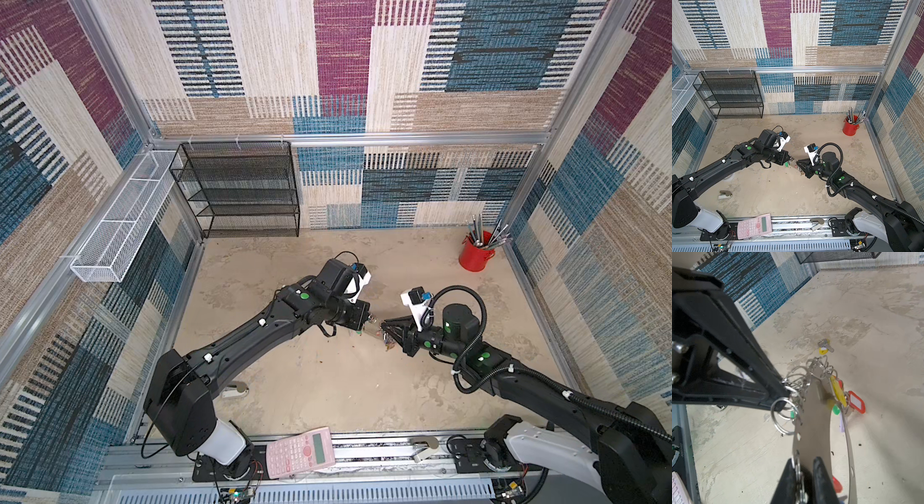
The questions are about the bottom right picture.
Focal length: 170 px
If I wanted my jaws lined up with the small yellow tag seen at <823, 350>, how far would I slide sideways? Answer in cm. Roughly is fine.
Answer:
Around 5 centimetres right.
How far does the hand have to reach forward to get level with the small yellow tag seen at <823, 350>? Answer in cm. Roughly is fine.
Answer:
32 centimetres in the pointing direction.
